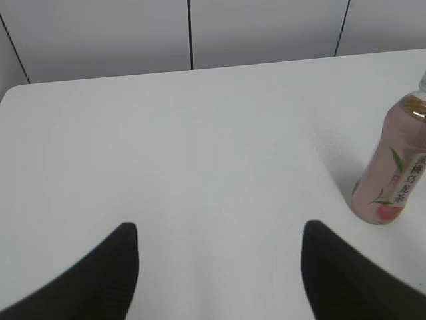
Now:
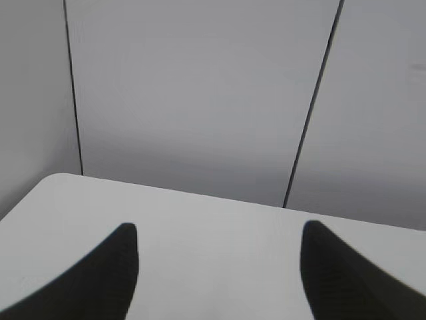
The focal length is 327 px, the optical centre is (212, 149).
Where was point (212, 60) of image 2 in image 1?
out of view
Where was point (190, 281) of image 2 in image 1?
[140, 117]
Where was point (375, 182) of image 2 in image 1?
[250, 42]
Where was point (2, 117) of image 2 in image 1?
out of view
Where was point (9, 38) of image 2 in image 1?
out of view
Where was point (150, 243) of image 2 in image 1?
[108, 106]
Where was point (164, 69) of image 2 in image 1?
out of view
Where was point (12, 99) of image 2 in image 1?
out of view
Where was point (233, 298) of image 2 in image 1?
[167, 118]
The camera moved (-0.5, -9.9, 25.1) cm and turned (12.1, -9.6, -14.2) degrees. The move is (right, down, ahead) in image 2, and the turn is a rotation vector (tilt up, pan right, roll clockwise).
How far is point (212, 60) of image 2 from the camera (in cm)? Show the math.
Match in image 1: out of view, so can't triangulate
Depth by eye ≈ 48.5 cm
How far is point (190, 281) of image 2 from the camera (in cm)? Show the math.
Match in image 1: (140, 117)
Lens distortion: small
Corrected for the turn = (140, 117) rotated by (-12.1, 9.6, 14.2) degrees = (197, 176)
Shift in y = 176 - 281 = -105 px
Pixels from centre = 176 - 149 = 27 px
Depth = (focal length × move down - pixels from centre × move ahead) / shift = (327 × (-9.9) - 27 × 25.1) / (-105) = (-3237.3 - 677.7) / (-105) = -3915 / (-105) = 37.3 cm
